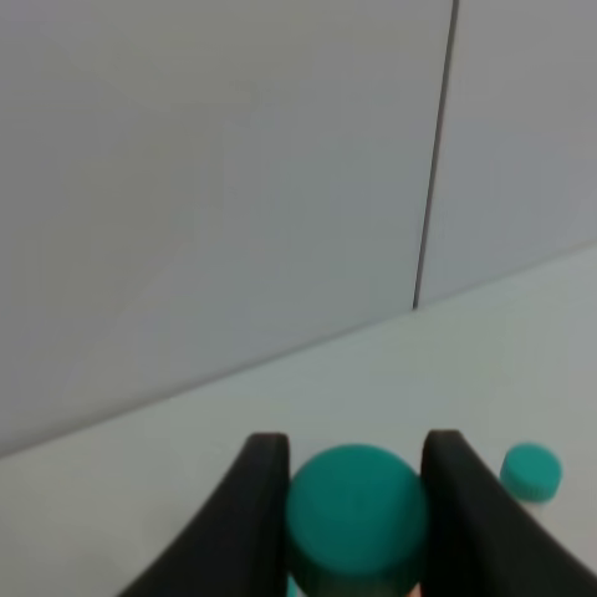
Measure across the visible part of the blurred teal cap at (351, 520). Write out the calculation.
Physical span ≈ 2.0 cm
Edge pixels: (286, 520), (427, 520)
Span in pixels = 427 − 286 = 141 px
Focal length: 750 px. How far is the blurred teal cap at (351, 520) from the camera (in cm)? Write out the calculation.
Depth = focal length × physical span ÷ span in pixels = 750 × 2.0 ÷ 141 = 10.6 cm
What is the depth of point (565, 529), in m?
0.407
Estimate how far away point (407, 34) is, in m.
0.418
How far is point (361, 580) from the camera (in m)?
0.099
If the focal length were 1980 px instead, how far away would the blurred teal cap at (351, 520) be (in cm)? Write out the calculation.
Depth = focal length × physical span ÷ span in pixels = 1980 × 2.0 ÷ 141 = 28.1 cm
